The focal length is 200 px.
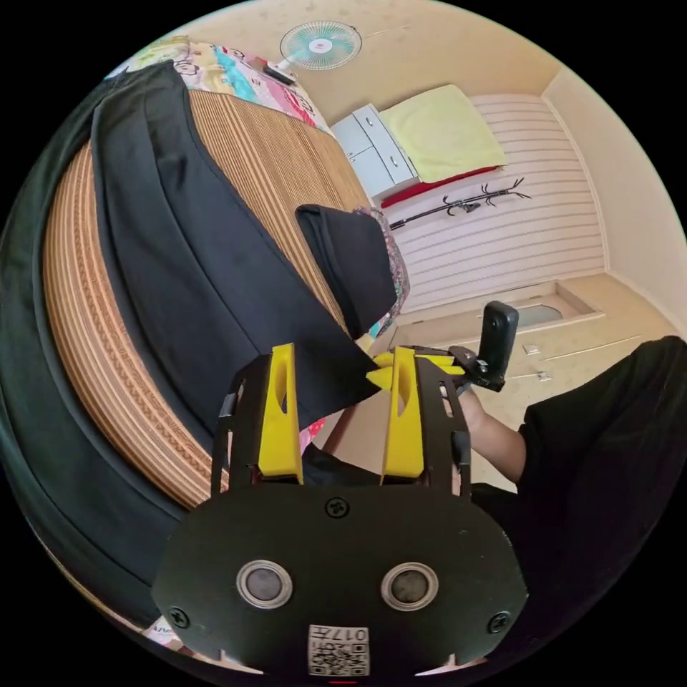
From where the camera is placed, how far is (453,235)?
5.685 feet

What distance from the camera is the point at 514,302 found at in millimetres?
1826

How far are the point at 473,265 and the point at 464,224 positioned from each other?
1.508ft

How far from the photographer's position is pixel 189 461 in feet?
0.53

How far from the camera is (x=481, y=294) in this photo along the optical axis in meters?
2.01

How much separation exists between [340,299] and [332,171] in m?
0.48

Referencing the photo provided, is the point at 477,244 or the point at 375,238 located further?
the point at 477,244

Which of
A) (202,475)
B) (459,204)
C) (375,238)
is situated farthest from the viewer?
(459,204)

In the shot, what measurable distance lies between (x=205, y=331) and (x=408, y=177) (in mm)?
1833

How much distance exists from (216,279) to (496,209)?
244.2 cm

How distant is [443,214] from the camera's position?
1.62m

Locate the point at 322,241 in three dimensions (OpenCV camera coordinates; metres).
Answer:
(-0.052, -0.227, 0.380)

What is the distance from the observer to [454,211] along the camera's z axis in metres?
1.47

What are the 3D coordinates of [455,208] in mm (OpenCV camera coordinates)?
(1008, -1328, 1437)

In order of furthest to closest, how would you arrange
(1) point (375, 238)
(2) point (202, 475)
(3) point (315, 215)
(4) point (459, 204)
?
(4) point (459, 204), (1) point (375, 238), (3) point (315, 215), (2) point (202, 475)

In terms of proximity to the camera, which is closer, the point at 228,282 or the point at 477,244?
the point at 228,282

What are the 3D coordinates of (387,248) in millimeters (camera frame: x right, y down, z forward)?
(129, -331, 595)

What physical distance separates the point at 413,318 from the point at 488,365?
2334 millimetres

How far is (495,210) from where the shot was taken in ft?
4.57

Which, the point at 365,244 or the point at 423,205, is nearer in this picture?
the point at 365,244

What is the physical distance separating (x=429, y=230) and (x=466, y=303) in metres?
0.94

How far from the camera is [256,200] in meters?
0.27

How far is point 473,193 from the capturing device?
1310 millimetres
